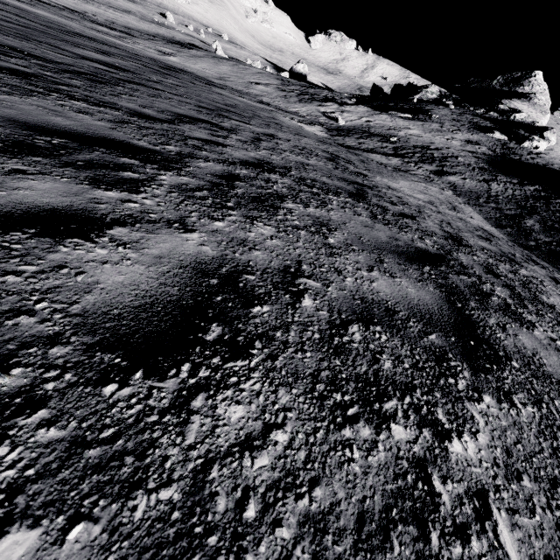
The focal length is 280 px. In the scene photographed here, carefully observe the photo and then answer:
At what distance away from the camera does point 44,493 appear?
707 millimetres

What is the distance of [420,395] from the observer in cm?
147

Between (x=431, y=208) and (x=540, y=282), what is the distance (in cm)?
420

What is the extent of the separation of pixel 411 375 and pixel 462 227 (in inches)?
312

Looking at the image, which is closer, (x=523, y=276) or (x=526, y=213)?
(x=523, y=276)

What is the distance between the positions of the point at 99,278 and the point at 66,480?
2.94 feet

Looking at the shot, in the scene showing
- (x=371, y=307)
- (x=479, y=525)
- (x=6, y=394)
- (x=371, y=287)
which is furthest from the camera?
(x=371, y=287)

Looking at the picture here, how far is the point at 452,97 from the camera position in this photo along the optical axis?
47.3 metres

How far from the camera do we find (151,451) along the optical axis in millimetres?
861

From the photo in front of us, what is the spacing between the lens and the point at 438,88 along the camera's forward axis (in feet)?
160

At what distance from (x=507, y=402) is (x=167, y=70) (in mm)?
18767

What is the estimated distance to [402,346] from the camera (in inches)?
70.6

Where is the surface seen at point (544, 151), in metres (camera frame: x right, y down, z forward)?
(31.55, -15.28, 33.38)

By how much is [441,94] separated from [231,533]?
6393 cm

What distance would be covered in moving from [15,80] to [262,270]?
496 centimetres

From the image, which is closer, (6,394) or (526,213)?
(6,394)

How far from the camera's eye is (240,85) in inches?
947

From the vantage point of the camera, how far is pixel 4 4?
14906mm

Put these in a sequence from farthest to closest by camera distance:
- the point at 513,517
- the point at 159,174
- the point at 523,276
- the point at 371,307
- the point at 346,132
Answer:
the point at 346,132, the point at 523,276, the point at 159,174, the point at 371,307, the point at 513,517

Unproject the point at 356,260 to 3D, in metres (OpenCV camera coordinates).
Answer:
(0.76, -0.19, 2.77)

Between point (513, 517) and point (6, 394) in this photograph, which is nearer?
point (6, 394)

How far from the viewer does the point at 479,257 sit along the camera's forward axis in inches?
195

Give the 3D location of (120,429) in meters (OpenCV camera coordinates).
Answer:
(-0.50, 0.47, 0.88)
